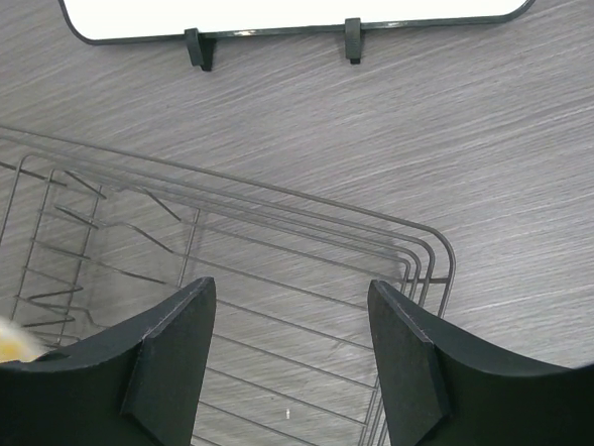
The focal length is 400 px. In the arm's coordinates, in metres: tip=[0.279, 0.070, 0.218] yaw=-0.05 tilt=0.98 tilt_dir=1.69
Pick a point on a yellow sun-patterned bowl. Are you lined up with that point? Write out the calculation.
Yellow sun-patterned bowl: pixel (0, 340)
Going straight down, the gripper lands at: (349, 282)
Gap right in the image ≈ -0.173 m
Gap up in the image ≈ -0.033 m
Image right, in the arm's axes = (cos(yaw), sin(yaw)) = (cos(-0.05), sin(-0.05)) = (0.999, -0.050)
Image up, in the arm's axes = (-sin(yaw), cos(yaw)) = (0.050, 0.999)
Move = gap right × image right + gap up × image up = -0.173 × (0.999, -0.050) + (-0.033) × (0.050, 0.999) = (-0.174, -0.024) m
Target = tip + move = (0.279, 0.070) + (-0.174, -0.024) = (0.105, 0.046) m
Length of the move = √((-0.174)² + (-0.024)²) = 0.176 m
Lined up (within 0.02 m)? 0.176 ≥ 0.02, so no
